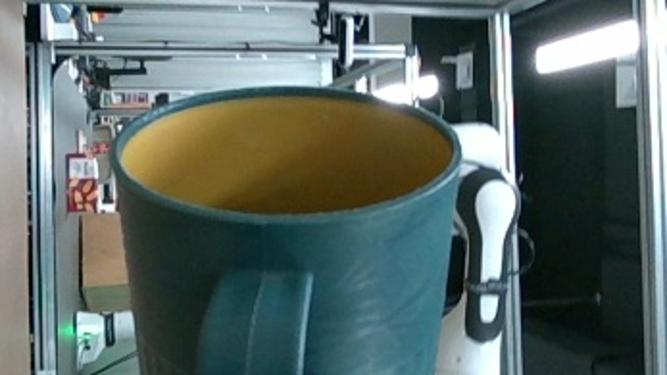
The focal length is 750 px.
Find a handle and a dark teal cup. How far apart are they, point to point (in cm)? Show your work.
Handle: pixel (252, 337), depth ≈ 12.3 cm
Dark teal cup: pixel (291, 183), depth ≈ 20.4 cm
Gap across the image ≈ 2.4 cm
Depth gap = 20.4 − 12.3 = 8.1 cm
Straight-line distance = √(gap across the image² + depth gap²) = √(2.4² + 8.1²) = 8.4 cm
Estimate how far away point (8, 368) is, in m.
1.388
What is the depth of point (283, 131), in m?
0.200
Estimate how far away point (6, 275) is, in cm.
138.5
